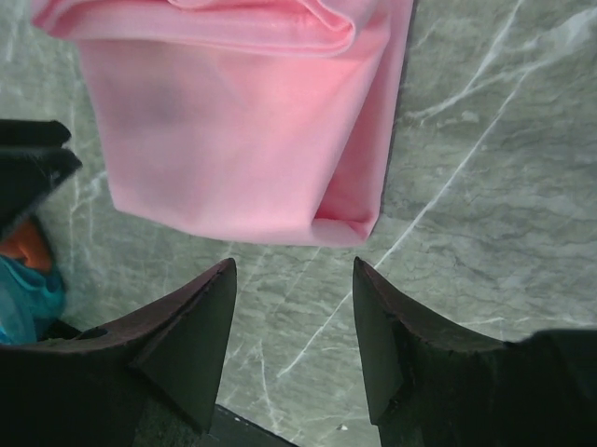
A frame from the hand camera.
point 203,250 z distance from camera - 33.1 cm.
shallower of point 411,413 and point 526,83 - Point 411,413.
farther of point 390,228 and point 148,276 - Point 148,276.
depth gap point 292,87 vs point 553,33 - 5.2 cm.
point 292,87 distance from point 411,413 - 19.3 cm.
